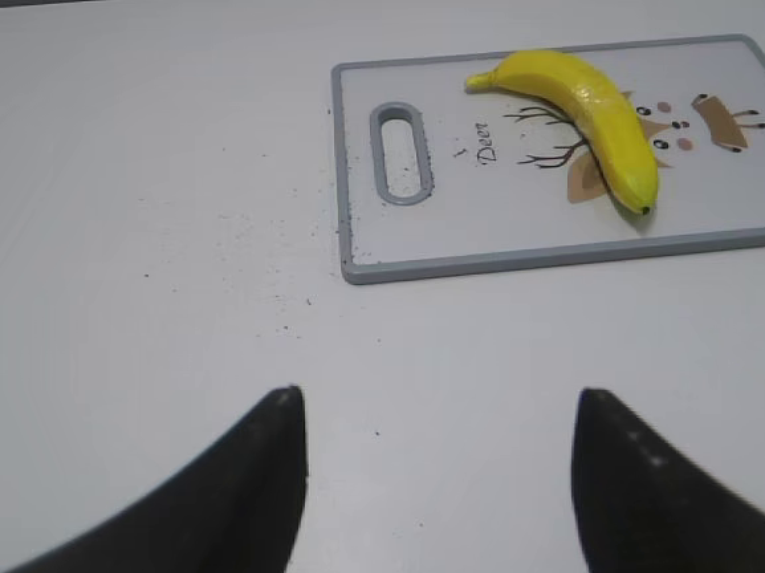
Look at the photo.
Input: For this frame, decide whether the end effector is aligned with the board at (530, 224) to within 3.8 centimeters.
Output: no
Input: how far till the fingertips are even with the board at (530, 224)
In centimetres, please.
Output: 31.0 centimeters
